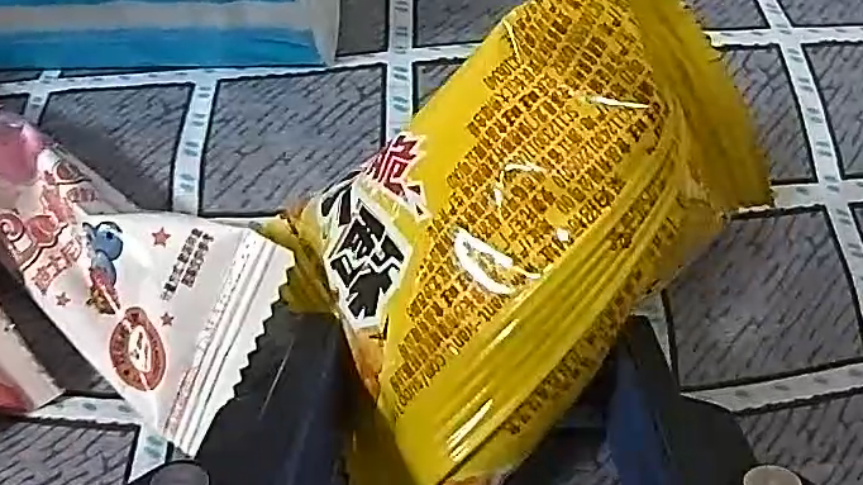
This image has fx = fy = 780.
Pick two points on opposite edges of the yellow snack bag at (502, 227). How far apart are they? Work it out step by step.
Real size ~ 3.8 cm
Edges: (409, 125), (611, 346)
Apparent size = sqrt((611 - 409)**2 + (346 - 125)**2) = 299 px
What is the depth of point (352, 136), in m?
0.152
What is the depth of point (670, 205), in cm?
9.1
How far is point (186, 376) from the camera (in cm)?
10.9
